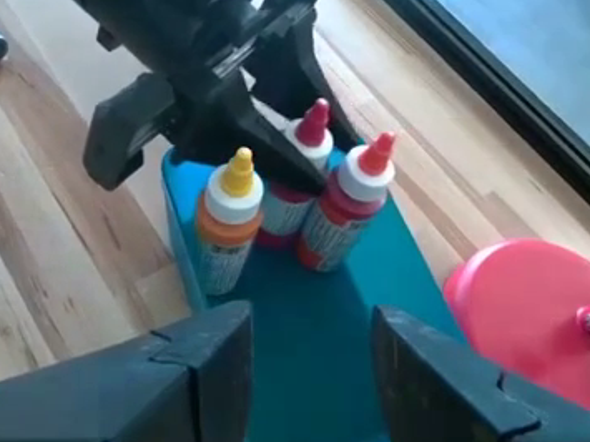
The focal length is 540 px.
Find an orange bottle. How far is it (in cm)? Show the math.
Pixel: (230, 203)
Opposite edges: (196, 219), (259, 223)
Size in the image = √((259 − 196)² + (223 − 219)²) = 63 px
Physical size ≈ 3.1 cm
Depth = focal length × physical size ÷ size in the image = 540 × 3.1 ÷ 63 = 26.6 cm
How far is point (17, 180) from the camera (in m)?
0.343
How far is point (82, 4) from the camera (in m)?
0.271
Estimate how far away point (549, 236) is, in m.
0.420
